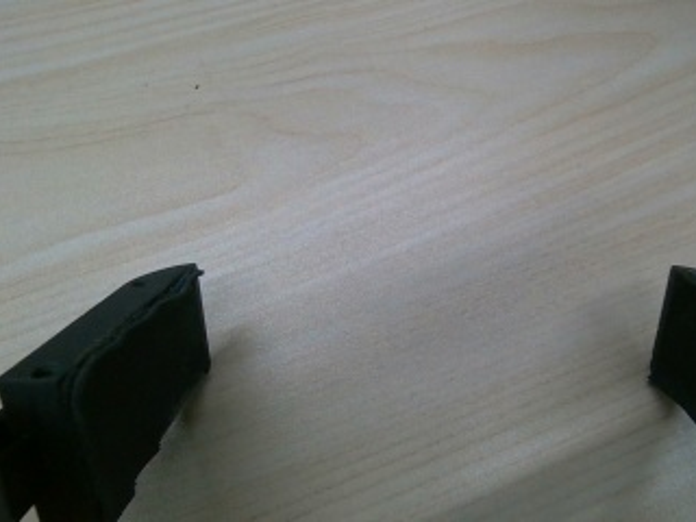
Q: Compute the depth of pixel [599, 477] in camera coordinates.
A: Somewhere near 8.5 cm.
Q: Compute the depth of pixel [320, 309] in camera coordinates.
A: Somewhere near 10.4 cm.
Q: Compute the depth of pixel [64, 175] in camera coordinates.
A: Somewhere near 12.7 cm.
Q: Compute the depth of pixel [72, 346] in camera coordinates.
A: Somewhere near 6.3 cm.
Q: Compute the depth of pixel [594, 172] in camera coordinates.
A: Somewhere near 11.5 cm.
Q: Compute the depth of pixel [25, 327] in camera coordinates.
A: Somewhere near 10.8 cm.
